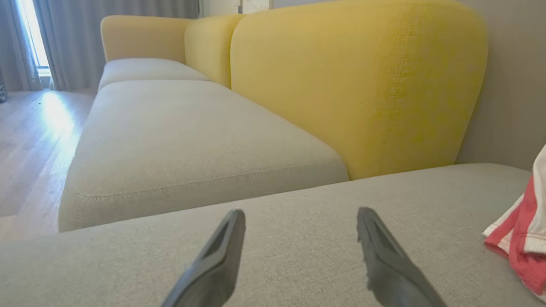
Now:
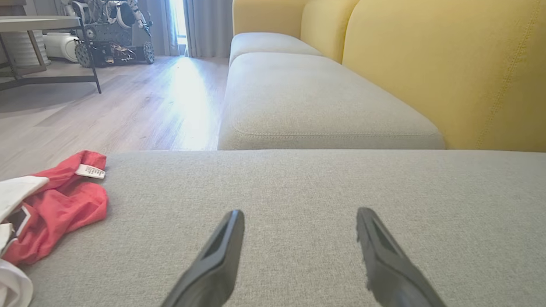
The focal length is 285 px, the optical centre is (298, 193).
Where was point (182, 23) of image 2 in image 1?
[42, 52]
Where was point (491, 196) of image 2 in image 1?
[414, 252]
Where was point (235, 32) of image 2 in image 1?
[107, 60]
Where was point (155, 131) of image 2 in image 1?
out of view
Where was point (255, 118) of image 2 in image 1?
[105, 172]
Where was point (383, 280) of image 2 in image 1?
on the gripper
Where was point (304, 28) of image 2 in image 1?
[188, 51]
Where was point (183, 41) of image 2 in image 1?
[46, 72]
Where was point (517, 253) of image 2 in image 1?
out of view
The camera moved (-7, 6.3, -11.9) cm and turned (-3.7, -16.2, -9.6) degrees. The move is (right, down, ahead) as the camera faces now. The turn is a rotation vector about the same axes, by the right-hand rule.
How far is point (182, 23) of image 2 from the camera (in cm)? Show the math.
Same point in image 1: (42, 52)
Lens distortion: too large to triangulate
Estimated depth: about 325.1 cm
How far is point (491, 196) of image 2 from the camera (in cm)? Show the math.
Same point in image 1: (414, 252)
Lens distortion: small
Corrected for the turn = (414, 252) rotated by (3.7, 16.2, 9.6) degrees = (507, 270)
Shift in y = 270 - 196 = 74 px
Pixels from centre = 270 - 193 = 77 px
Depth = (focal length * move down - pixels from centre * move ahead) / shift = (285 * 6.3 - 77 * (-11.9)) / 74 = (1795.5 - (-916.3)) / 74 = 2711.8 / 74 = 36.6 cm
